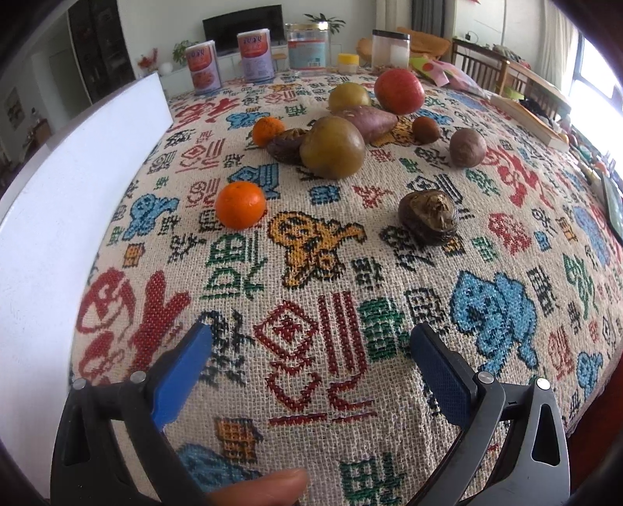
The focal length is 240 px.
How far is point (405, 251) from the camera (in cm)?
14.0
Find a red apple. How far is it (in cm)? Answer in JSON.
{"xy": [399, 92], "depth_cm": 22.2}
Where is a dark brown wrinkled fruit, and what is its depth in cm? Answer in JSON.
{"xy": [428, 216], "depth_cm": 12.4}
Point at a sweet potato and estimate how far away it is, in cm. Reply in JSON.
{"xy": [370, 121], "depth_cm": 18.0}
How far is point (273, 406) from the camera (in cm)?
9.5
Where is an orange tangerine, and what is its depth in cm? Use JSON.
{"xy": [240, 204], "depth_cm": 14.2}
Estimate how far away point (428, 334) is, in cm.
9.1
